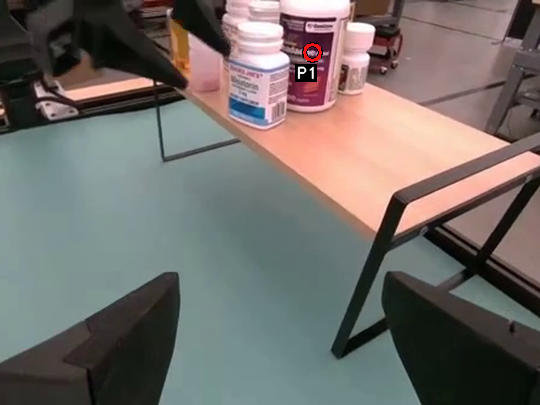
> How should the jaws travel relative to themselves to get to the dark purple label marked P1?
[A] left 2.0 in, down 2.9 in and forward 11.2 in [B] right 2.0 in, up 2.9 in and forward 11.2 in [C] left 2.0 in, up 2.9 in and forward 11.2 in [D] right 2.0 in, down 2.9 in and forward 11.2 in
[B]
